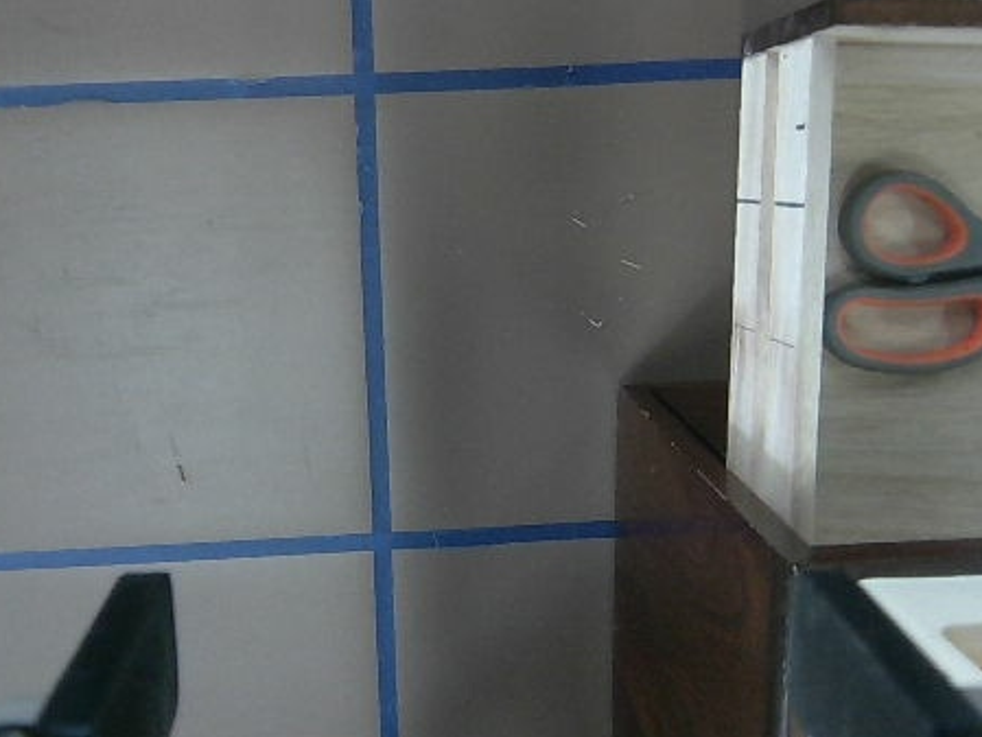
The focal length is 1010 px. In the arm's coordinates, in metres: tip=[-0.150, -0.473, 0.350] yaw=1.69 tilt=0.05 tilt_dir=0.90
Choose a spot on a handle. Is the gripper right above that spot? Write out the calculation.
Handle: at (928, 329)
Going straight down, the gripper lands at: (399, 317)
Offset right in the picture ~ 0.200 m
Offset up in the picture ~ 0.013 m
Picture right, in the arm's axes = (cos(yaw), sin(yaw)) = (cos(1.69), sin(1.69)) = (-0.119, 0.993)
Picture up, in the arm's axes = (-sin(yaw), cos(yaw)) = (-0.993, -0.119)
Move = offset right * picture right + offset up * picture up = 0.200 * (-0.119, 0.993) + 0.013 * (-0.993, -0.119) = (-0.037, 0.197) m
Target = tip + move = (-0.150, -0.473) + (-0.037, 0.197) = (-0.187, -0.276) m
Distance to move = sqrt((-0.037)**2 + 0.197**2) = 0.200 m
Lined up (within 0.02 m)? 0.200 >= 0.02, so no
